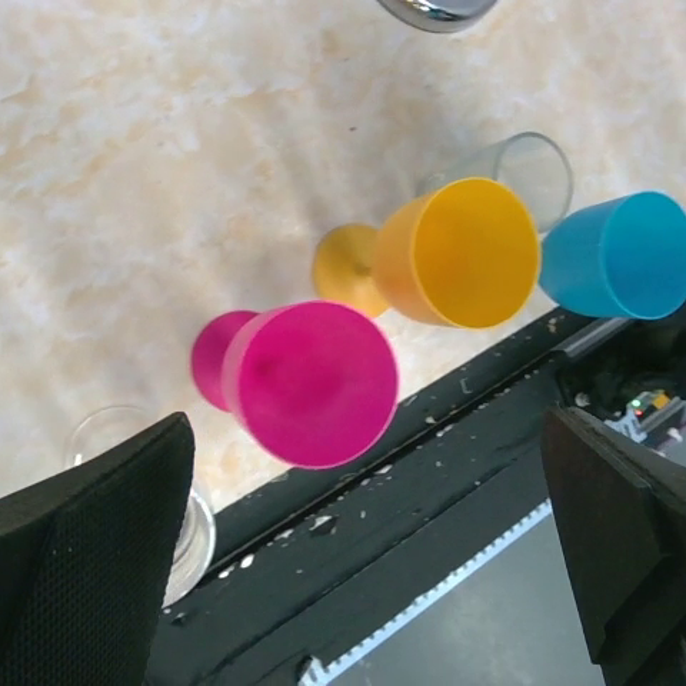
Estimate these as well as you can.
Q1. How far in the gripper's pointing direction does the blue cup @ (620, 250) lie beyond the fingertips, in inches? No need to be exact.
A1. 10 in.

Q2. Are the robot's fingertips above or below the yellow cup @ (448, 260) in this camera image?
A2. In the camera image, the robot's fingertips are below the yellow cup @ (448, 260).

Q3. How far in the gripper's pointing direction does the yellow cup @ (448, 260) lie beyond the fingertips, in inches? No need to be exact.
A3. 8 in.

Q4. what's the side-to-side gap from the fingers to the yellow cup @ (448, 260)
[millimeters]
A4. Should be 43 mm to the right.

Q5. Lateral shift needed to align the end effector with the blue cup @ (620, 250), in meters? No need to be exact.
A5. Approximately 0.17 m to the right.

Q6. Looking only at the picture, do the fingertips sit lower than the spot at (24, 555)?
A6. No.

